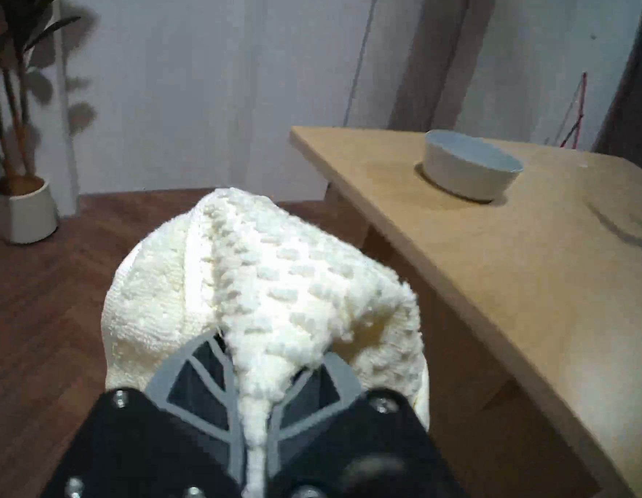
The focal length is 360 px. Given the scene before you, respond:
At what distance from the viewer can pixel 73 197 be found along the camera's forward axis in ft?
4.42

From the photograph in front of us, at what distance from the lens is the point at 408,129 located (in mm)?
2256

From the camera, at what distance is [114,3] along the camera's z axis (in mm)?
1148

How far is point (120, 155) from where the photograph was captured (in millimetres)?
1514

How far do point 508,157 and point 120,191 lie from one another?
66.74 inches

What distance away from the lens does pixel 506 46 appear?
1.98 metres

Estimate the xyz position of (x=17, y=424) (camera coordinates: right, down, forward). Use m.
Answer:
(-0.716, 0.438, 0.681)

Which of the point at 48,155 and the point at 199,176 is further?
the point at 199,176

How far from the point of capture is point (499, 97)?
2.21m

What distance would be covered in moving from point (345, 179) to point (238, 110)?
4.747 ft

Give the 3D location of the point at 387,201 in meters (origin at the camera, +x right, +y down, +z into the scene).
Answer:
(0.069, -0.048, 0.370)

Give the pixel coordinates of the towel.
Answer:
[257, 289]

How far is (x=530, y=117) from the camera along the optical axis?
2.48 m

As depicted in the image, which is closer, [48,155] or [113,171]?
[48,155]

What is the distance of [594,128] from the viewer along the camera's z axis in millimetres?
3381

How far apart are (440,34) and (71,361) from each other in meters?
2.35

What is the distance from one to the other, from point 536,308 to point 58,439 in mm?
971

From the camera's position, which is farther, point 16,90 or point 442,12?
point 442,12
